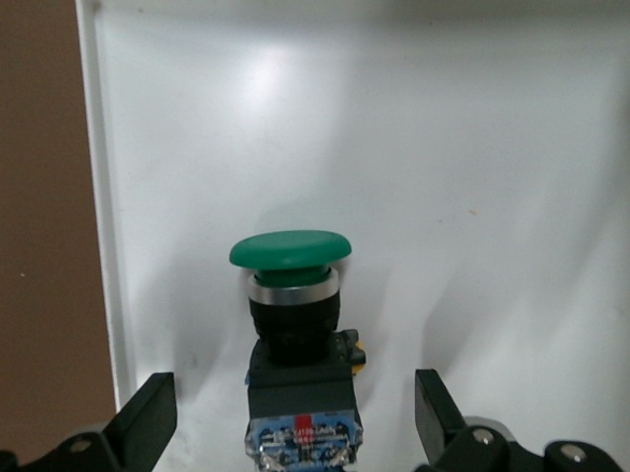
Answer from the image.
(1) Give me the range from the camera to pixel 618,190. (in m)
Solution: 0.150 m
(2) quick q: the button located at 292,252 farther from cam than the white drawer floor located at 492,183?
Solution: Nope
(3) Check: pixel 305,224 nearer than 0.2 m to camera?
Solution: Yep
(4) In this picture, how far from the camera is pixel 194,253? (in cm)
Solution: 15.1 cm
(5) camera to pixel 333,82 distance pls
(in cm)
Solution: 14.5 cm
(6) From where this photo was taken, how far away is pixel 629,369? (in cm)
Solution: 15.8 cm
